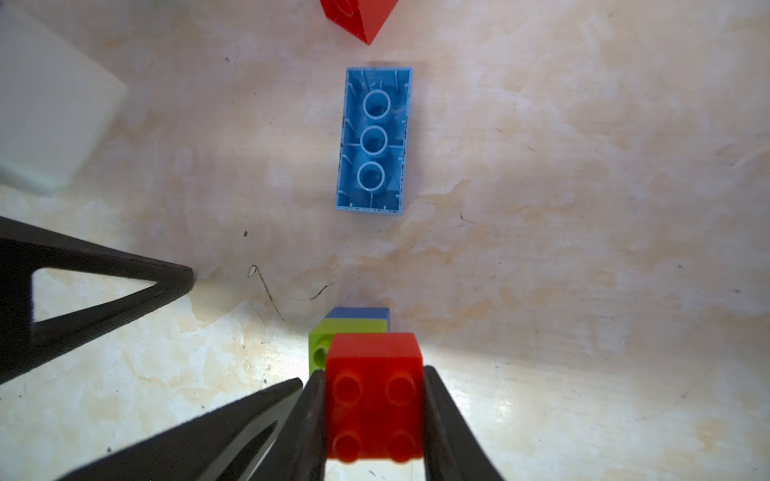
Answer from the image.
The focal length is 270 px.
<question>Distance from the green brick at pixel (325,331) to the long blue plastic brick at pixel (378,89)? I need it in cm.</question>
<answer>roughly 11.0 cm</answer>
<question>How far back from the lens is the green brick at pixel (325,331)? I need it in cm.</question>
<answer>Maybe 11.8 cm.</answer>
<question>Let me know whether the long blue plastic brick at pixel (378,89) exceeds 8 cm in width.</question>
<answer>no</answer>
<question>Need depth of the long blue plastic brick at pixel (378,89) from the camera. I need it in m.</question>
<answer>Close to 0.134 m.</answer>
